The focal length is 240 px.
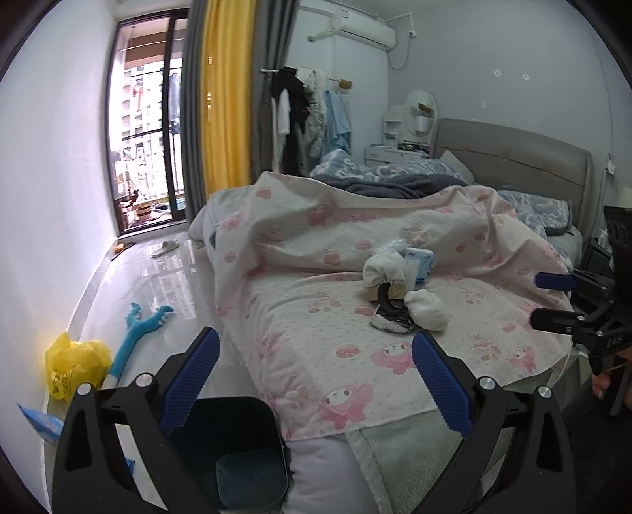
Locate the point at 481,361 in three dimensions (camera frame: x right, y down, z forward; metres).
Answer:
(0.214, 0.128, 0.237)

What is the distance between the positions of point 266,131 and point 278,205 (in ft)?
5.405

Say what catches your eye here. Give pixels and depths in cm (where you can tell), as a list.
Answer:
- dark teal bin (233,447): 45.8 cm
- yellow plastic bag (73,362)
- blue tissue pack (423,261): 41.9 cm
- balcony door (148,131): 209.7 cm

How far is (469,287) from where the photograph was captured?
0.406 metres

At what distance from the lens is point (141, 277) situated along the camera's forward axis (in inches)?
49.33

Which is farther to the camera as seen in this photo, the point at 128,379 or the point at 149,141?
the point at 149,141

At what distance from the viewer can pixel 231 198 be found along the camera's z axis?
1.012 m

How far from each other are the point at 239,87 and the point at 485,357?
218.4cm

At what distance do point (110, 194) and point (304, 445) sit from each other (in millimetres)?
2392

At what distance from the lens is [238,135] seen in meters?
1.739

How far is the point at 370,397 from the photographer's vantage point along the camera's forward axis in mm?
225

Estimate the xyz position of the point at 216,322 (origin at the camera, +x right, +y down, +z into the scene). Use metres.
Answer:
(-0.414, 0.256, 0.954)

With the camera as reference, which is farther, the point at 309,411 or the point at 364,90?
the point at 364,90

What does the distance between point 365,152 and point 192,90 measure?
1913mm

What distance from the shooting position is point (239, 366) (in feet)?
2.492

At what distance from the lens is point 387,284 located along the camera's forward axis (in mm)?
332

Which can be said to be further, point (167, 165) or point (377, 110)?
point (377, 110)

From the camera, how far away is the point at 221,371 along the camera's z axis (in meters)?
0.732
